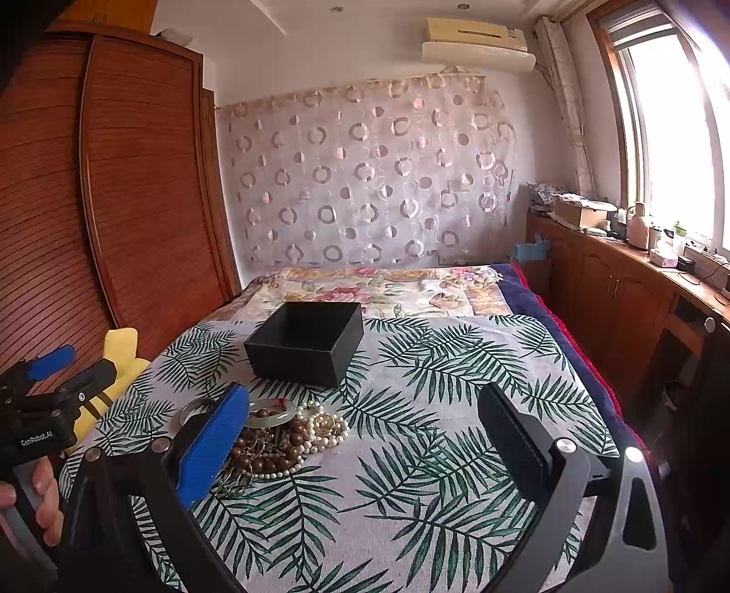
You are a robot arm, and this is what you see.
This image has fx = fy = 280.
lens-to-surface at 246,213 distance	2.19 metres.
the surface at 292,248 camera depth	2.30 metres.
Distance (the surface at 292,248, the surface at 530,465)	2.39 metres.
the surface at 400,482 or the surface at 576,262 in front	The surface at 400,482.
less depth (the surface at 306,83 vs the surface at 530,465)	The surface at 530,465.
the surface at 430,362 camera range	0.36 metres.
